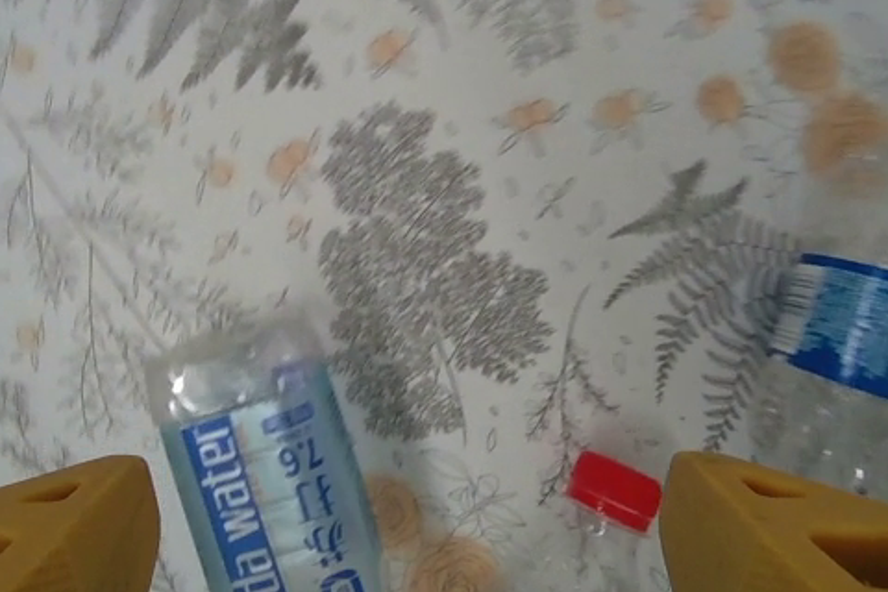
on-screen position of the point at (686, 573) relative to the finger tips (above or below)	below
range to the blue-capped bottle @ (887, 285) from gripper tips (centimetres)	21.6
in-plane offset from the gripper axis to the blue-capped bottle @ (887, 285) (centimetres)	right: 15.9, then down: 5.2
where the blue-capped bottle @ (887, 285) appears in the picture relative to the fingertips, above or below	above
